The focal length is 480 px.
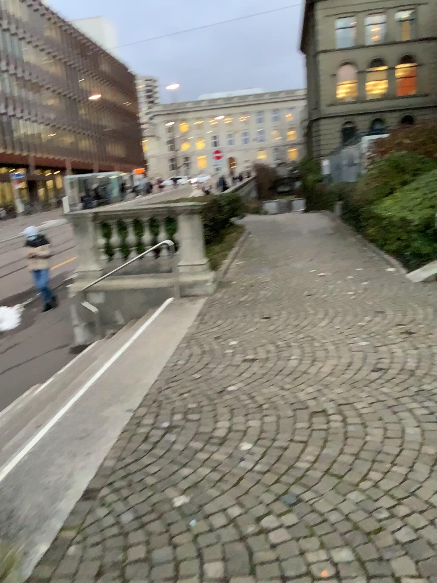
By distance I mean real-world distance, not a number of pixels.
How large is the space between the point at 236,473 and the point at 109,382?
1870 mm

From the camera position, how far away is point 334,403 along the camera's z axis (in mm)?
3420

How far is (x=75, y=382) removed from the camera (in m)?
4.40

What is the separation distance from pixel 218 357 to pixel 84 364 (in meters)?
1.40

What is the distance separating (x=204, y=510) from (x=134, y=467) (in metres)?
0.64

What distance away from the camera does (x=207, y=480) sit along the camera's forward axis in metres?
2.69

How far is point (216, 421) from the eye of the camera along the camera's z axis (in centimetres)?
335

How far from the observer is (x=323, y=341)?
4.77 metres

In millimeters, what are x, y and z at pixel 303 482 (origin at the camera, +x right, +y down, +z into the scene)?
(451, 1046, 2547)

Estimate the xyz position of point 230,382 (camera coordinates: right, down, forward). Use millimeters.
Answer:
(102, 807, 3984)

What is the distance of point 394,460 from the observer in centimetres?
266

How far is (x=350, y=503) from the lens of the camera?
234 centimetres

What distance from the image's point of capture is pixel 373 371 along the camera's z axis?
3.96 metres

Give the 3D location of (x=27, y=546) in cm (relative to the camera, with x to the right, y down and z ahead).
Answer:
(-88, 121, 222)

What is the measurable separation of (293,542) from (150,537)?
0.67m

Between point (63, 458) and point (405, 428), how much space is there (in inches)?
85.2

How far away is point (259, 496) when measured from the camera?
8.16ft
